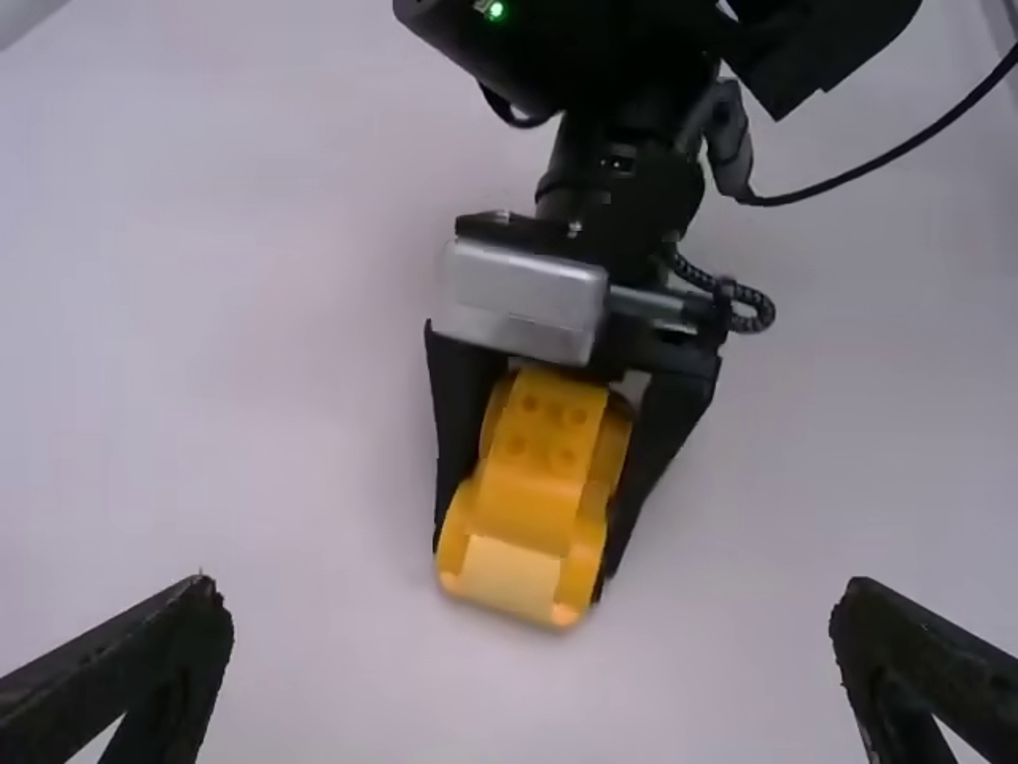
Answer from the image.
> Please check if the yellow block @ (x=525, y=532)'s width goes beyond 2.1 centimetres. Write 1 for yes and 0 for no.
1
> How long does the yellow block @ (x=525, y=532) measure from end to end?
About 8.5 centimetres.
